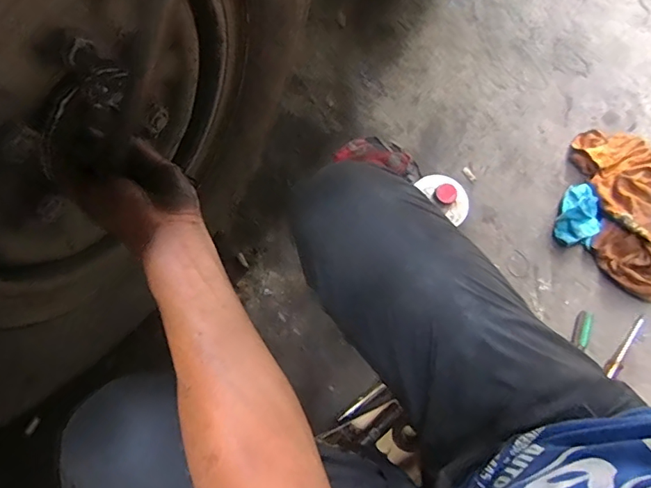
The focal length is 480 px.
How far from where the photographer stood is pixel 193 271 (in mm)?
370

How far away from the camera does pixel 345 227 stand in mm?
461

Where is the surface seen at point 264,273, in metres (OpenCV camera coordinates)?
(-0.109, 0.052, 0.843)

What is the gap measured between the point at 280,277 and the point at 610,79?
0.75 metres

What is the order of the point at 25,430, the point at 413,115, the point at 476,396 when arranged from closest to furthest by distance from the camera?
the point at 476,396 < the point at 25,430 < the point at 413,115

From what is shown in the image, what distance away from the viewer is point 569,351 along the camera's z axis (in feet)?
1.57

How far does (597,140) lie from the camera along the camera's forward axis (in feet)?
3.02

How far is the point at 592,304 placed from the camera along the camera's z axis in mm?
865

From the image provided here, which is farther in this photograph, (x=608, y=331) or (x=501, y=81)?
(x=501, y=81)

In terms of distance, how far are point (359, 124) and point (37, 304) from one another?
660 mm

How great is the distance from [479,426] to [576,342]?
0.48m

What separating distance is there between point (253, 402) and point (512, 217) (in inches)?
27.67

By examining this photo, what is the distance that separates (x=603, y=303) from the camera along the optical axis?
2.847ft

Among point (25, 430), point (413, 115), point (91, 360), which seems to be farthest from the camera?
point (413, 115)

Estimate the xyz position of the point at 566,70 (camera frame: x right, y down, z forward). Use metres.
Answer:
(0.469, -0.340, 0.983)

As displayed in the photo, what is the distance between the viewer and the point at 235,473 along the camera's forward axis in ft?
1.02

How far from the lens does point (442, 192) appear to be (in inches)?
26.40

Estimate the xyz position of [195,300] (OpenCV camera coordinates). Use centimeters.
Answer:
(-10.0, 4.4, 36.1)

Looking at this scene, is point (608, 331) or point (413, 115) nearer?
point (608, 331)

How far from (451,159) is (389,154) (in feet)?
0.40

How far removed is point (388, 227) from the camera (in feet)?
1.50

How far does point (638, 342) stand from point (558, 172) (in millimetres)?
322
